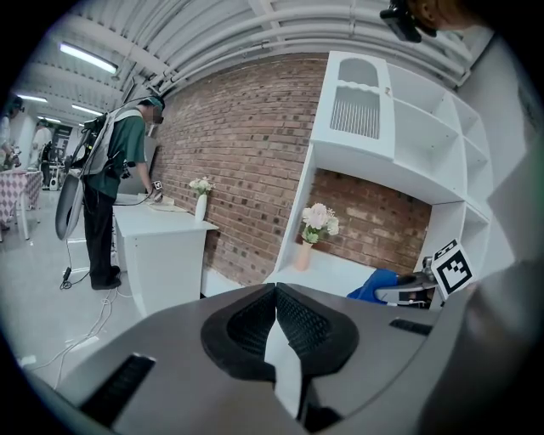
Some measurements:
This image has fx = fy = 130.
Using depth, how far is the spot at pixel (264, 217) from the cloth at (376, 284) (inches)? Return JSON.
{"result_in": 26.7}
